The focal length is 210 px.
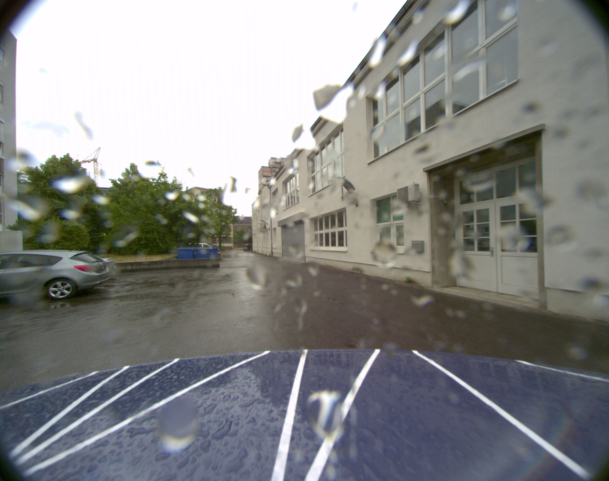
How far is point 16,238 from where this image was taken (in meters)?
10.1

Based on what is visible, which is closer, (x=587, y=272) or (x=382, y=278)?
(x=587, y=272)

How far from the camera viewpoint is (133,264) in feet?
37.6

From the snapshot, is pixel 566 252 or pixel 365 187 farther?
pixel 365 187

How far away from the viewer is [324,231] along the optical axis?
13.4m

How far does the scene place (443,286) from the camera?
6.16 m

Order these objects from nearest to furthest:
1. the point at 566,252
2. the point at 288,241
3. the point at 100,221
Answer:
the point at 566,252
the point at 288,241
the point at 100,221

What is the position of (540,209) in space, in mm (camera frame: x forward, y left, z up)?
(4065, -4471, 631)

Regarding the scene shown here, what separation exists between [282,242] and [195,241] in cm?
982

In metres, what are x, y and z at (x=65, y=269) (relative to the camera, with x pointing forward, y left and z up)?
(6.47, 7.26, -0.82)

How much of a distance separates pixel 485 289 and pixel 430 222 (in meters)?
2.22

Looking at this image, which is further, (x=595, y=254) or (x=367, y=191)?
(x=367, y=191)

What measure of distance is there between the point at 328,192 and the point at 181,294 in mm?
8570

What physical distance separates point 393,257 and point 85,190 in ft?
125

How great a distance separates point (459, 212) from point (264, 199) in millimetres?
26028

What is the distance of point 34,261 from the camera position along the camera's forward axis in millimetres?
6256

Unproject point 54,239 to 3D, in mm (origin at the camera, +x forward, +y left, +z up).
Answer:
(16058, 18871, 238)

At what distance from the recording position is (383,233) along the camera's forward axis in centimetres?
891

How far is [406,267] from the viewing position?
23.2 ft

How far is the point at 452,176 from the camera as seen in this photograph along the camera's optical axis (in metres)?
5.85

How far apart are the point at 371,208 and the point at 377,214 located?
0.39 metres

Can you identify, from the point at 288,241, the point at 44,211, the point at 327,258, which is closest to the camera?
the point at 327,258

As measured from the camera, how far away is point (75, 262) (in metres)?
6.69
